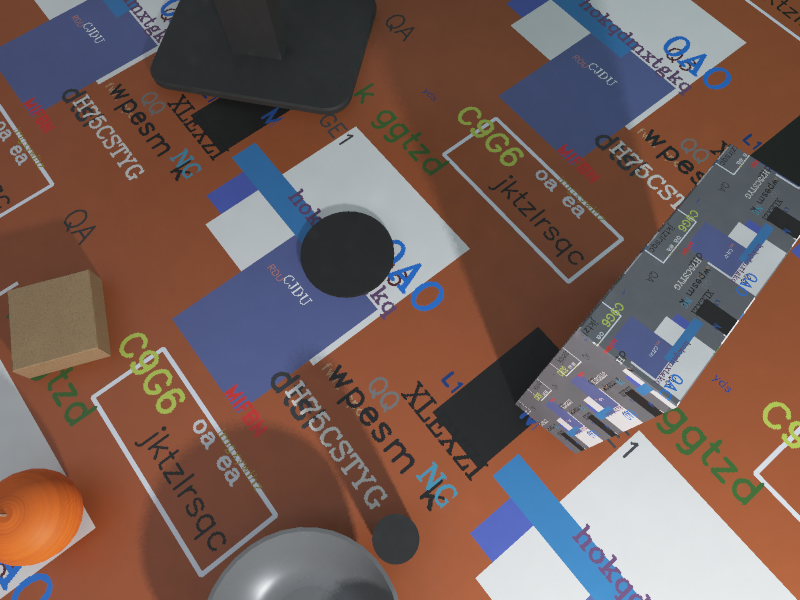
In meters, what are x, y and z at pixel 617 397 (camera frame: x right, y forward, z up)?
(0.128, 0.354, -0.058)

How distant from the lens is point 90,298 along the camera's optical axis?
52.7 cm

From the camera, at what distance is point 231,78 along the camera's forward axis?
2.073 ft

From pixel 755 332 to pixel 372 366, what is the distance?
1.124ft

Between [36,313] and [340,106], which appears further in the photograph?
[340,106]

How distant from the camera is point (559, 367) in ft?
1.255

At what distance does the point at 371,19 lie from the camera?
2.164 feet

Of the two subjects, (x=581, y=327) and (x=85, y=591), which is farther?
(x=85, y=591)

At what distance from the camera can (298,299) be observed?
0.551 meters

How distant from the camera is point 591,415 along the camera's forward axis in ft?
1.332

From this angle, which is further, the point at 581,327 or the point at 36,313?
the point at 36,313

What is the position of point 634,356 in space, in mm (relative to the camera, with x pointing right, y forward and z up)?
(125, 320, -30)

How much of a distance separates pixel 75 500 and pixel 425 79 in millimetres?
510

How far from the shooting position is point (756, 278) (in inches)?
13.20

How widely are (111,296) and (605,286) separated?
45.6cm

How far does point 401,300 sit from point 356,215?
0.317ft

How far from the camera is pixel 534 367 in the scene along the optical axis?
0.526m
